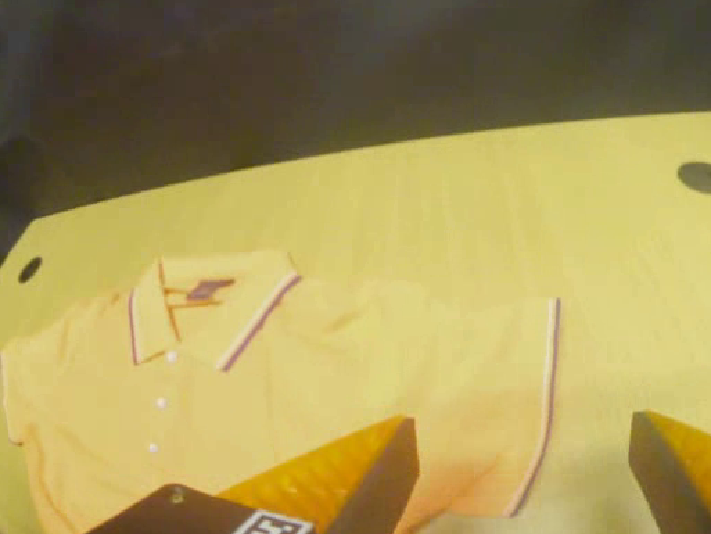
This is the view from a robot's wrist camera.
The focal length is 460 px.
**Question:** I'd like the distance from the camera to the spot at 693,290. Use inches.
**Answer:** 9 in.

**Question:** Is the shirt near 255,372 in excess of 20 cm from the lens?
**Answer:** Yes.

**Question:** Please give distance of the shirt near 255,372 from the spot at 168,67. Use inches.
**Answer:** 17 in.

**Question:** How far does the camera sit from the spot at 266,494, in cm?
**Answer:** 10 cm.

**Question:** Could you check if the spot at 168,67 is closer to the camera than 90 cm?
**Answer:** Yes.

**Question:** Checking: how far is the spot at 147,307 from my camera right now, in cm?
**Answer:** 38 cm.

